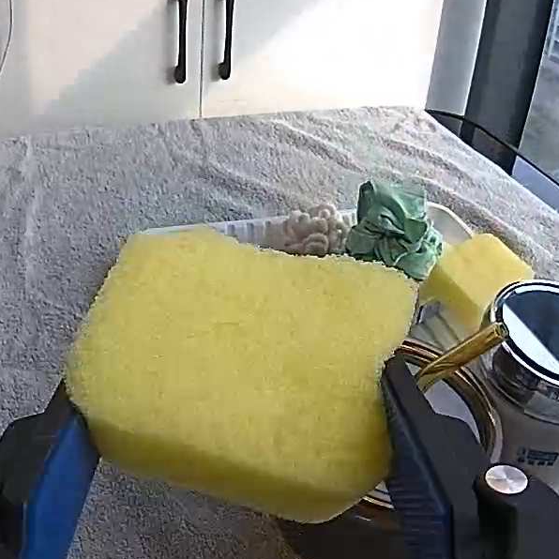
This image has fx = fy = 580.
Someone says the yellow sponge near (226, 366) is farther from the camera than the green scrunchie near (392, 231). Are they right?
Answer:
no
To drag the green scrunchie near (392, 231) away from the yellow sponge near (226, 366), should I pull it leftward in the picture?
Answer:
no
Would the green scrunchie near (392, 231) take up less of the picture if it were relocated to the yellow sponge near (226, 366)'s position?
Answer:
no
Which way, left or right, would the green scrunchie near (392, 231) travel in the picture if someone kicked it straight away from the yellow sponge near (226, 366)?
Answer:
right
If a loop walks image rows from top to bottom, which of the green scrunchie near (392, 231) or the yellow sponge near (226, 366) does it hit first?
Answer:
the green scrunchie
